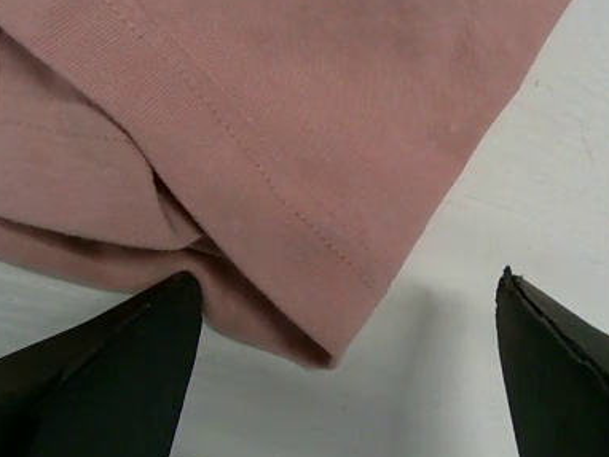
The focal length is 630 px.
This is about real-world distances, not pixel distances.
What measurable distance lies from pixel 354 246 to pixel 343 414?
1.91 inches

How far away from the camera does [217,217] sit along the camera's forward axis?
13.6 centimetres

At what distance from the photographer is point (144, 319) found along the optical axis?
0.387 feet

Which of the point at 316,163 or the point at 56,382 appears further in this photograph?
the point at 316,163

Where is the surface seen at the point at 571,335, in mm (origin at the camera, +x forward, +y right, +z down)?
(100, 45, 18)

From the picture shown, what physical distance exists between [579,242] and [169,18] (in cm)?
13.0

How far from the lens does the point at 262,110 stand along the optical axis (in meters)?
0.14

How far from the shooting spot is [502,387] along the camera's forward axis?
7.06 inches

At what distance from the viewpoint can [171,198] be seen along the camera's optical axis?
0.441ft

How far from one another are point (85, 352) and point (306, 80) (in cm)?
7.9

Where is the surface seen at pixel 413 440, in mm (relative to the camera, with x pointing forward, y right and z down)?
(174, 31, 60)

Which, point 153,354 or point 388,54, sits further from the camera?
point 388,54

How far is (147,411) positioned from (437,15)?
4.41 inches

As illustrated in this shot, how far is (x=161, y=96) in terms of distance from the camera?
0.427ft

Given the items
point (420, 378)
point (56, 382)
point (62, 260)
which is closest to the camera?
point (56, 382)

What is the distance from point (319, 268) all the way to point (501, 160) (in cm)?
6.4

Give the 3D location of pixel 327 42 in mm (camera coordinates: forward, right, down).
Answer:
(147, 6, -44)

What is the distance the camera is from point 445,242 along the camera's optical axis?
0.17 meters

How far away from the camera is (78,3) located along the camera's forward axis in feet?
0.41

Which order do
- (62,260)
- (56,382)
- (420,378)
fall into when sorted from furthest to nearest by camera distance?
(420,378), (62,260), (56,382)

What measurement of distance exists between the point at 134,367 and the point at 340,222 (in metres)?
0.06

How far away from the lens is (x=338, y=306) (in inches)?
5.94

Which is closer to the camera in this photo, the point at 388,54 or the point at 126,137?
the point at 126,137
